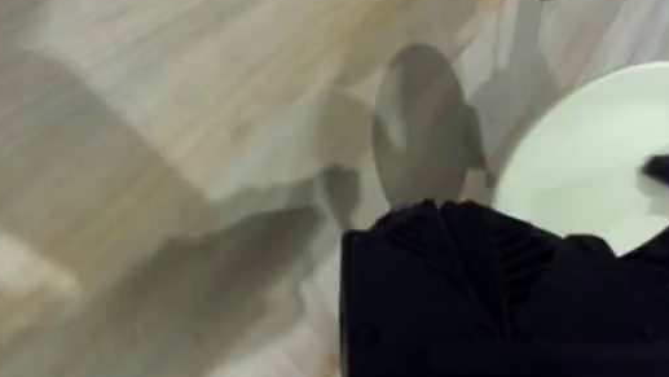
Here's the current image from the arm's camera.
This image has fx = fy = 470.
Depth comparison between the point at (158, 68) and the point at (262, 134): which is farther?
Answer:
point at (262, 134)
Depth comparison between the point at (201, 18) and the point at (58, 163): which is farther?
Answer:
point at (201, 18)
